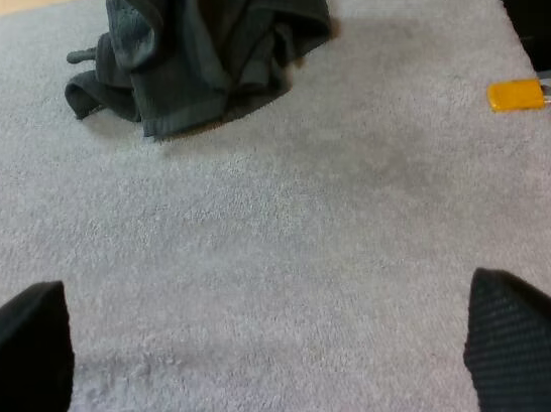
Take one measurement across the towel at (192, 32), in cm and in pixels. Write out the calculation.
True span ≈ 18.8 cm
Opposite edges: (109, 32), (330, 32)
Apparent span = 330 - 109 = 221 px
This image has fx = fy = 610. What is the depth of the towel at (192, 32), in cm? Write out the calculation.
Depth = focal length × true span / apparent span = 610 × 18.8 / 221 = 51.9 cm
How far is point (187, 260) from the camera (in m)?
0.420
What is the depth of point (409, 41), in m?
0.507
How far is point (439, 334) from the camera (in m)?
0.340
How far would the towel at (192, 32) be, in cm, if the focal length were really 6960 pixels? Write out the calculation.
Depth = focal length × true span / apparent span = 6960 × 18.8 / 221 = 592.1 cm
